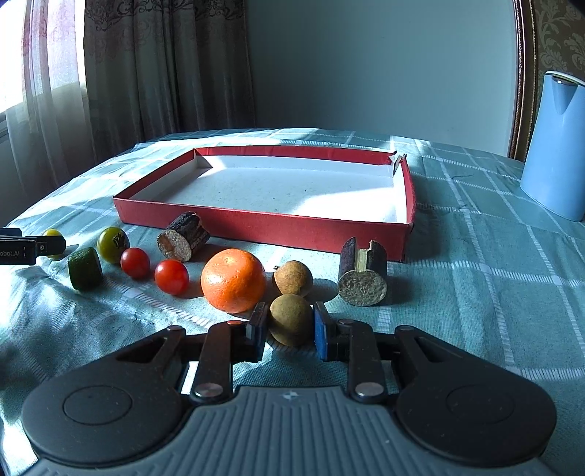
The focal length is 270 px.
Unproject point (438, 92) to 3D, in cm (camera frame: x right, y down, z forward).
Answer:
(57.6, -58.4, 82.4)

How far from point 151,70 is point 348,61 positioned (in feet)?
2.606

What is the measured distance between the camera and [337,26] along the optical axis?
884 mm

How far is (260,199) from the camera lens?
31.5 cm

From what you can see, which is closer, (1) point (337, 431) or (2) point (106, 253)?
(1) point (337, 431)

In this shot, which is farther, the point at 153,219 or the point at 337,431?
the point at 153,219

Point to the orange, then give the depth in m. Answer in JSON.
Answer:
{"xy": [233, 280], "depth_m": 0.166}

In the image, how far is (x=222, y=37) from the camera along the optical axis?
1.011 metres

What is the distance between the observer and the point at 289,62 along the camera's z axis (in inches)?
42.94

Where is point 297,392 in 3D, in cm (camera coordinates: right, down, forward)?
(0.2, 3.4, 5.7)

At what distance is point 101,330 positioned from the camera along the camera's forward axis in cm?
15.8

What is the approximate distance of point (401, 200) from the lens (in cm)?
28.1

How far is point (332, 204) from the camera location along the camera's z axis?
0.298m

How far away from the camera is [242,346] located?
0.094 meters

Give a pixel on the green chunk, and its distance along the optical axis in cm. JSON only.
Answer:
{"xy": [85, 268], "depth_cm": 18.7}

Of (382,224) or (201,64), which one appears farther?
(201,64)

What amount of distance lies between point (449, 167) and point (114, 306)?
50.6 cm

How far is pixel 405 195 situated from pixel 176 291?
0.771 ft

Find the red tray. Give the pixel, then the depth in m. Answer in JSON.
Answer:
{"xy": [263, 223], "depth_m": 0.226}

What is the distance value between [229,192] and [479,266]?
0.953 feet
